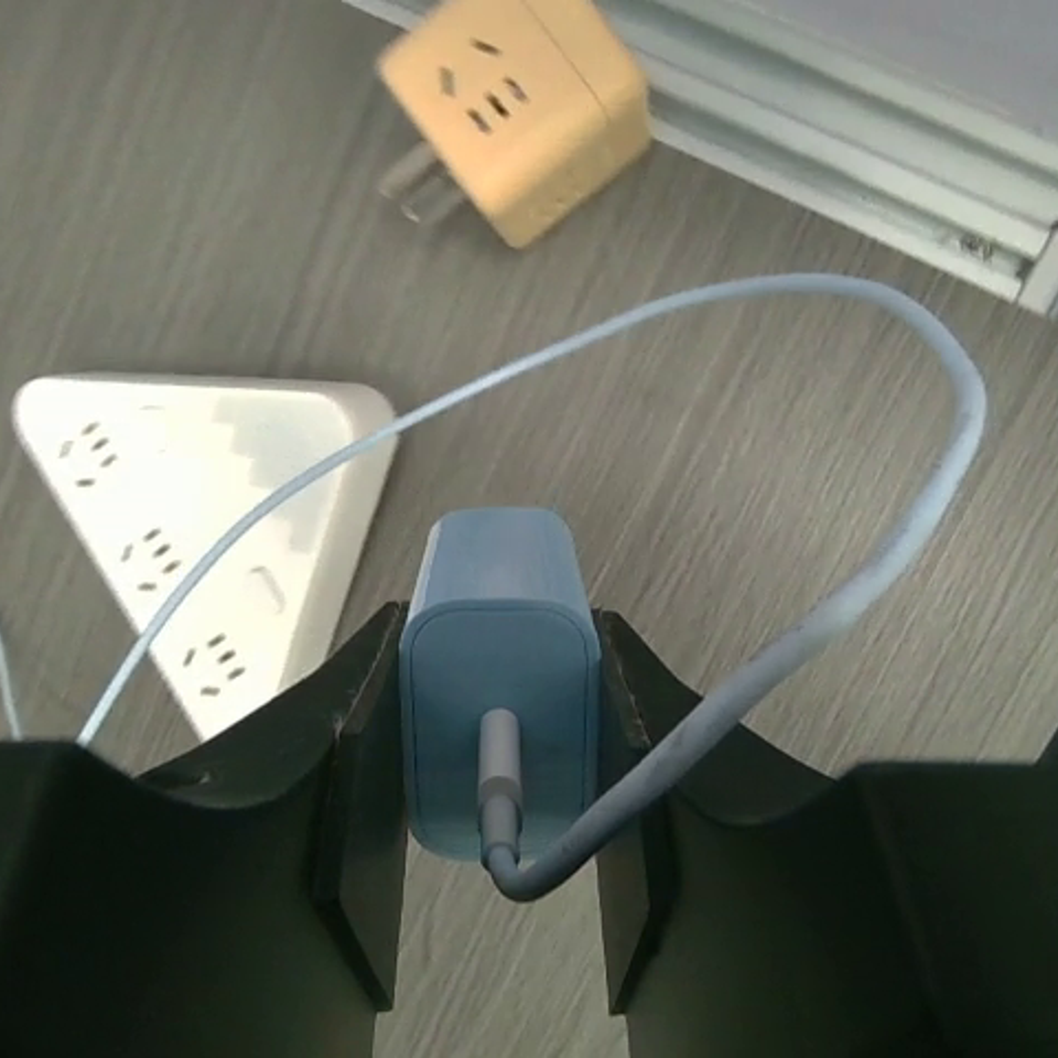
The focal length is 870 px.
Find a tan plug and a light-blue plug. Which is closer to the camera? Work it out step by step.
Tan plug: at (521, 93), depth ≈ 23.4 cm
Light-blue plug: at (501, 633), depth ≈ 11.5 cm
Compare the depths: 11.5 < 23.4
Answer: light-blue plug
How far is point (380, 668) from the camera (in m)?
0.112
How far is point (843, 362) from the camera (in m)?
0.279
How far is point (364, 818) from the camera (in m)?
0.097
